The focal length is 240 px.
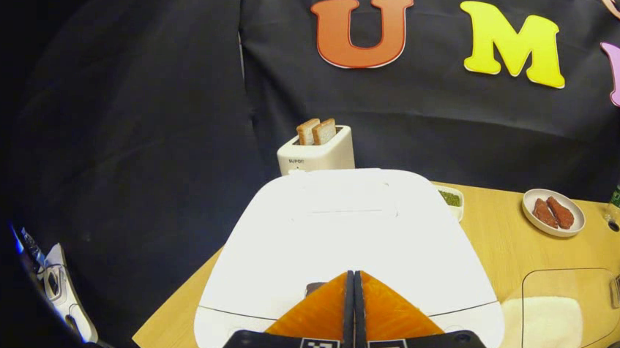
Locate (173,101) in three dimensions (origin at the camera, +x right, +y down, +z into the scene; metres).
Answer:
(-0.426, -0.240, 0.585)

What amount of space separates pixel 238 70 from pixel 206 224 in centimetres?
59.9

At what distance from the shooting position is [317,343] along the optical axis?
69 millimetres

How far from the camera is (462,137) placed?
571 mm

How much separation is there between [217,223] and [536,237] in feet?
3.095

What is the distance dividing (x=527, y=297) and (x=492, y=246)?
5.75 inches

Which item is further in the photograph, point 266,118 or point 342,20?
point 266,118

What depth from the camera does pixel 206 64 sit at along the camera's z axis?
616 mm

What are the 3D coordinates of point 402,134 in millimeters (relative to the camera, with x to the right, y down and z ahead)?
(268, -135, 643)

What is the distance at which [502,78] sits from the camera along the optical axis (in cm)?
43.9

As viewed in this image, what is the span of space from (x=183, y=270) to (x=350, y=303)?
84.0 cm

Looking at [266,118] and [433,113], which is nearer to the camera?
[433,113]

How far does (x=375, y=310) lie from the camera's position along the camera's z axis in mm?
98

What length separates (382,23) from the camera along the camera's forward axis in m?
0.521

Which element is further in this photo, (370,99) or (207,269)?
(370,99)

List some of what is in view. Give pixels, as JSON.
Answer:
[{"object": "shut cooker", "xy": [342, 243]}]

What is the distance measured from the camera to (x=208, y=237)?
767mm

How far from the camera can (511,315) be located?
7.05 inches
